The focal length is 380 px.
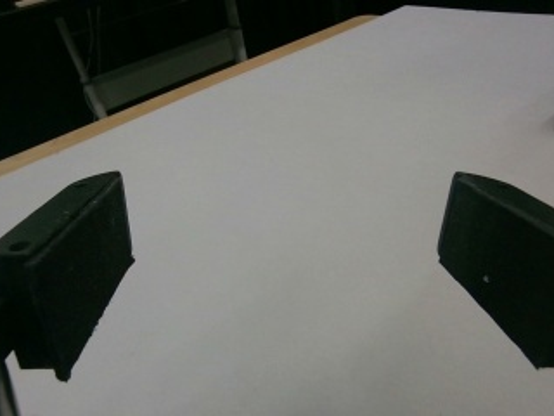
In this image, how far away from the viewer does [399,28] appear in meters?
0.577

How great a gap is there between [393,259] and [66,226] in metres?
0.188

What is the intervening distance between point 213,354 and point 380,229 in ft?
0.419

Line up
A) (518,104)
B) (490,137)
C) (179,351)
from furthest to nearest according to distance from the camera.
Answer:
1. (518,104)
2. (490,137)
3. (179,351)

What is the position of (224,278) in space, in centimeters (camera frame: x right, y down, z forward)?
(-3.3, 4.3, 22.9)

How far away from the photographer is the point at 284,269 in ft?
0.748

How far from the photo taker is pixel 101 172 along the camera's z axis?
359mm

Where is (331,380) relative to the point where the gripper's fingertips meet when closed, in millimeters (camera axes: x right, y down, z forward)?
(20, 71, 58)

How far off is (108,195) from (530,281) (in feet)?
0.301

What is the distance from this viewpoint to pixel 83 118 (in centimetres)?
174.6

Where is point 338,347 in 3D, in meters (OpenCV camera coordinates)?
(0.029, 0.067, 0.183)

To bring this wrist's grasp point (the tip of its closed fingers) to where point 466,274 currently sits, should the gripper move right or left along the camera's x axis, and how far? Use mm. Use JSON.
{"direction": "right", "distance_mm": 42}

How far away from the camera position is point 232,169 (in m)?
0.327

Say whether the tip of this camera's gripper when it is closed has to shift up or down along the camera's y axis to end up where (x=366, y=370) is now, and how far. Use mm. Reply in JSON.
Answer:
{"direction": "down", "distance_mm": 67}

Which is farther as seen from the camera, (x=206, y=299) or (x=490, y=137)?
(x=490, y=137)

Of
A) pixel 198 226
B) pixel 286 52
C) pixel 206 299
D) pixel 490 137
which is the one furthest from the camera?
pixel 286 52

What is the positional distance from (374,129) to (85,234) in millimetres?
310

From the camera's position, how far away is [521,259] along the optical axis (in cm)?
7.8

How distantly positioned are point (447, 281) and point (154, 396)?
16.0 cm

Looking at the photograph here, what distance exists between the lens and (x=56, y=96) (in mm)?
1641

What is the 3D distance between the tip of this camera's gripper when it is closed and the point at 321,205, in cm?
16.1

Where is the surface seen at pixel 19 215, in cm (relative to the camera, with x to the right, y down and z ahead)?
(-22.9, 0.7, 31.9)

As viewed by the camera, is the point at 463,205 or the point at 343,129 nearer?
the point at 463,205

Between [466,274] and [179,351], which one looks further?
[179,351]

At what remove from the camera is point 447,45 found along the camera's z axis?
0.487 m

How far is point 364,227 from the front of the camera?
0.810 ft

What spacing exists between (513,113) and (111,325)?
357mm
